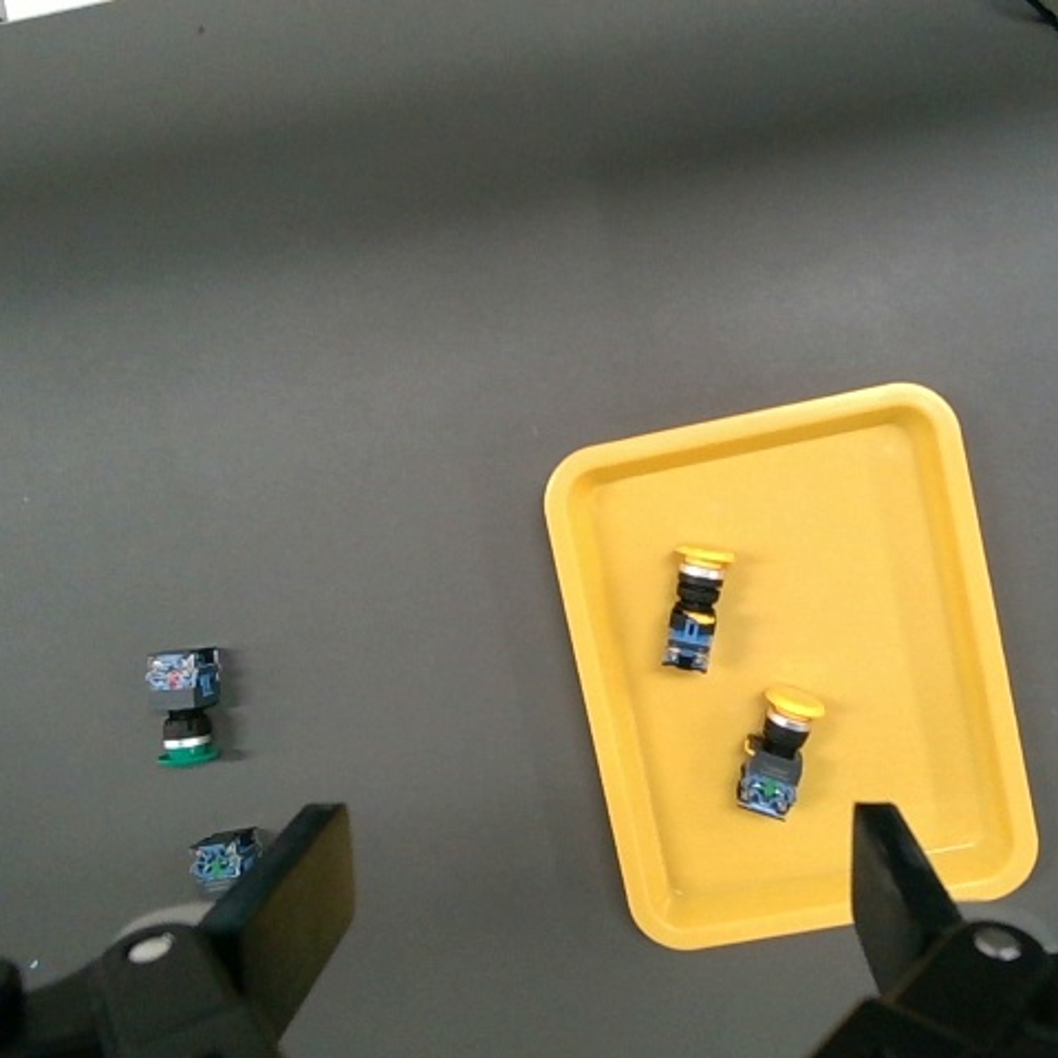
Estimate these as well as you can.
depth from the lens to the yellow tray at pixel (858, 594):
56.5cm.
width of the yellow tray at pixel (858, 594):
26.3cm.
